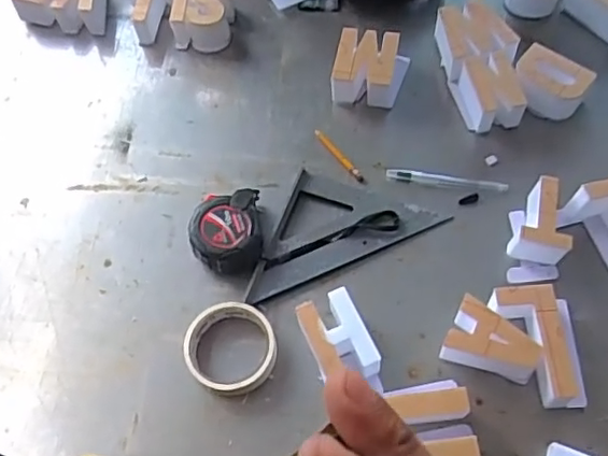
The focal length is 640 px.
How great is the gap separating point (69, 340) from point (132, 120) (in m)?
0.296

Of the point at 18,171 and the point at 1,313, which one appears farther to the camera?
the point at 18,171

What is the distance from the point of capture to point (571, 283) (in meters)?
0.678

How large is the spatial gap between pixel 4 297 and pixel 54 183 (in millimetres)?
153

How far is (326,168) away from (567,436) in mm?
381

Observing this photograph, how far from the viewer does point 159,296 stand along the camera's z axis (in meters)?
0.702

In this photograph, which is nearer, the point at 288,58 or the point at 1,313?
the point at 1,313

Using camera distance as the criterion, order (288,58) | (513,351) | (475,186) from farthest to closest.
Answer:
(288,58), (475,186), (513,351)

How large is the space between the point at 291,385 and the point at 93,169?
1.206 feet

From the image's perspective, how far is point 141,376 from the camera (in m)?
0.658

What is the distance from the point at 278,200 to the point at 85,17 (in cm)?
40.4

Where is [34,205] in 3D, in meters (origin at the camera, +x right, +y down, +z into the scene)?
(-0.324, -0.027, 0.771)

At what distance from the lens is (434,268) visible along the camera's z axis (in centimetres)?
70.4

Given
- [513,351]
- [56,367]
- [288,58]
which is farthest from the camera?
[288,58]

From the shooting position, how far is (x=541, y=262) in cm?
68.7

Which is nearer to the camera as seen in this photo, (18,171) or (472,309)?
(472,309)

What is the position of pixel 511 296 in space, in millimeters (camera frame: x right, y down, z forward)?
(203, 67, 623)

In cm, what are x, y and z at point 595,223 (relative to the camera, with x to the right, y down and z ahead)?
(32.2, -0.5, 70.6)

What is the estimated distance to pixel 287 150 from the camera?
0.778 metres

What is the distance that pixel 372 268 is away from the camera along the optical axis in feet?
2.315

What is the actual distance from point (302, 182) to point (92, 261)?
25.8 centimetres

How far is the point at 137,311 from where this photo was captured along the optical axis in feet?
2.283

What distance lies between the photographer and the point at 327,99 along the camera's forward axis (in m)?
0.818
